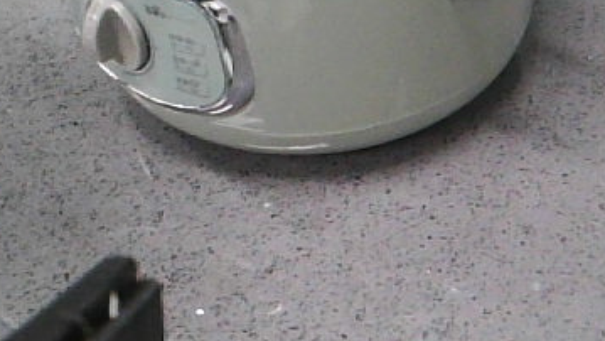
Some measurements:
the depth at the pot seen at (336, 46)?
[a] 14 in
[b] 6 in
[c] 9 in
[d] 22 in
a
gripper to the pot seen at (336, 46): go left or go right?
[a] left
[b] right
a
